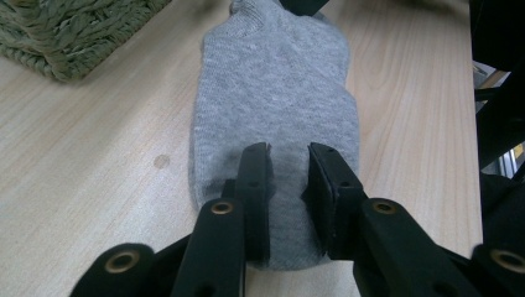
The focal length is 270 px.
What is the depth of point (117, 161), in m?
0.11
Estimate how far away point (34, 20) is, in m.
0.09
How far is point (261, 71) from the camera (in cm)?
12.4
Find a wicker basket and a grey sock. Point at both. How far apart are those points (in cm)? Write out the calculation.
Wicker basket: pixel (61, 34), depth ≈ 9.9 cm
Grey sock: pixel (274, 99), depth ≈ 11.5 cm
Difference across the image ≈ 8.3 cm
Depth difference = 11.5 − 9.9 = 1.6 cm
Total distance = √(difference across the image² + depth difference²) = √(8.3² + 1.6²) = 8.5 cm
